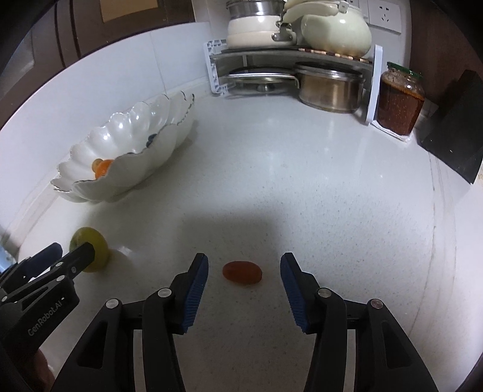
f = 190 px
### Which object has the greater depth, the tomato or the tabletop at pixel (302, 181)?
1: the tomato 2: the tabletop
2: the tabletop

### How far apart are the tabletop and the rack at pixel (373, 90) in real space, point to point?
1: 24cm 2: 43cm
1: 24cm

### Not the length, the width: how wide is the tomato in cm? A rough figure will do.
2cm

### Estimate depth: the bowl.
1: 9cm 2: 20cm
2: 20cm

